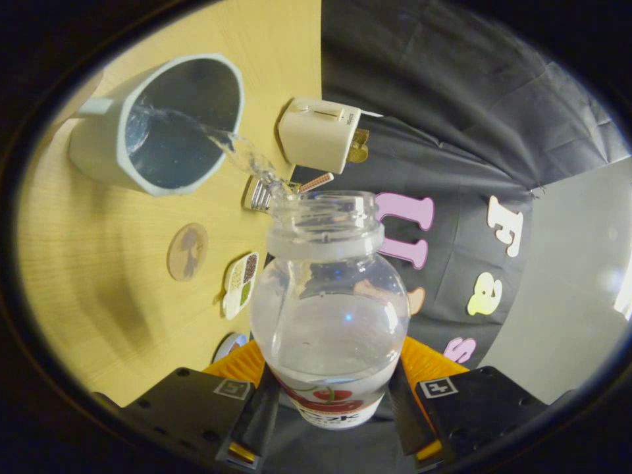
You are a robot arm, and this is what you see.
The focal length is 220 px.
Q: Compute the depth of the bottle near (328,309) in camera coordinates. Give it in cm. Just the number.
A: 7.4
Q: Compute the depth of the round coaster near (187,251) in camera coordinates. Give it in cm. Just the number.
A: 25.6
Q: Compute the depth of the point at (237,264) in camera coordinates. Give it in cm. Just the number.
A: 43.4
